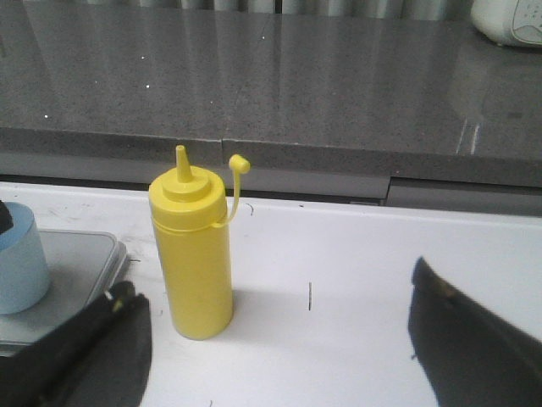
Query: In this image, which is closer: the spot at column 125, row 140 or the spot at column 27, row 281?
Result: The spot at column 27, row 281.
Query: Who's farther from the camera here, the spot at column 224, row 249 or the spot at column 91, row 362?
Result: The spot at column 224, row 249.
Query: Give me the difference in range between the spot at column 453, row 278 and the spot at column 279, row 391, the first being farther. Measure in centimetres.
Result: ~10.9cm.
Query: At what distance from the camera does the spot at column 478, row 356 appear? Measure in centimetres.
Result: ~8.0cm.
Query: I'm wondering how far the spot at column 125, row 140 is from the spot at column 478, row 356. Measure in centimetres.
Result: ~52.7cm.
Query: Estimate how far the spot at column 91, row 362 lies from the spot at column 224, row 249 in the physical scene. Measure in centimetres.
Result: ~27.1cm.
